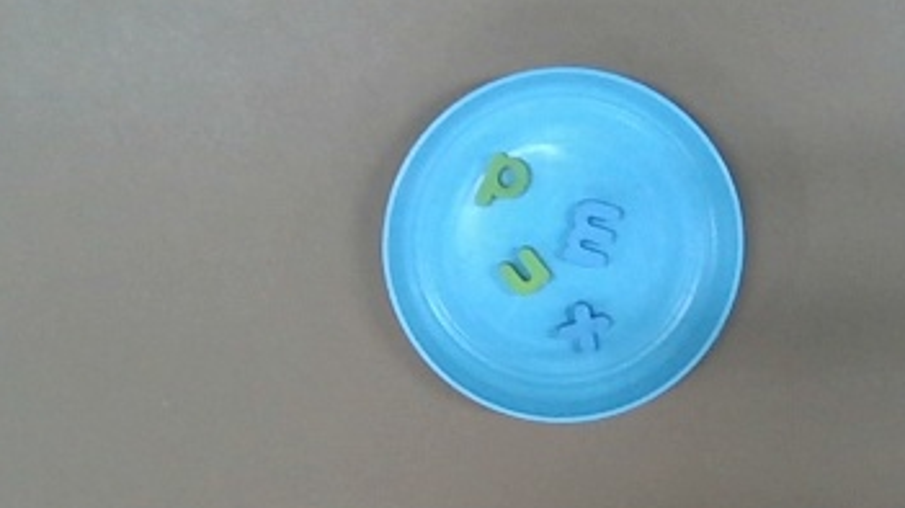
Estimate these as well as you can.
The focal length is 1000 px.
Q1. Is the blue plate @ (563, 225) too wide to fit between gripper fingers that open to 400 millimetres? Write 1 for yes and 0 for no.
A1. 0

Q2. What camera-frame translation would place the green p-like letter @ (506, 179) exactly where the blue plate @ (563, 225) is (left/right, up/down, forward/back)? In mm, please.
A2. right: 33, down: 26 and forward: 5

